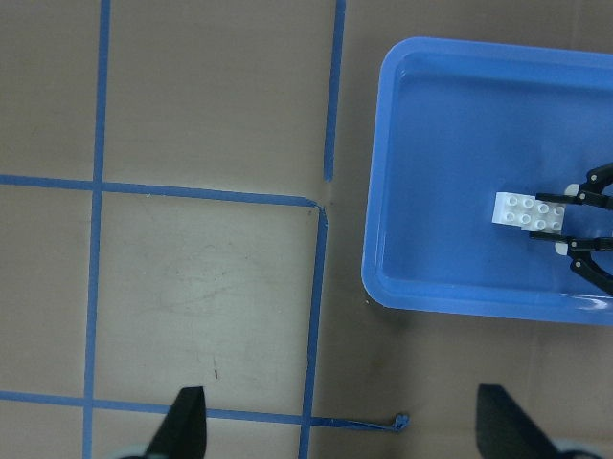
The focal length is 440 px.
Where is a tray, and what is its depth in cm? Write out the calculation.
Position in the image: (383, 191)
Edge pixels: (485, 315), (507, 45)
Apparent size = √((507 - 485)² + (315 - 45)²) = 271 px
Actual size ≈ 26.6 cm
Distance = focal length · actual size / apparent size = 440 · 26.6 / 271 = 43.2 cm
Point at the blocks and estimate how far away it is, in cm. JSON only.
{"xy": [529, 213], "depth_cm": 45.0}
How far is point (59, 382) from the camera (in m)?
0.491
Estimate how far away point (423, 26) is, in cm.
45.6
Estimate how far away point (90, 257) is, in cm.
47.9
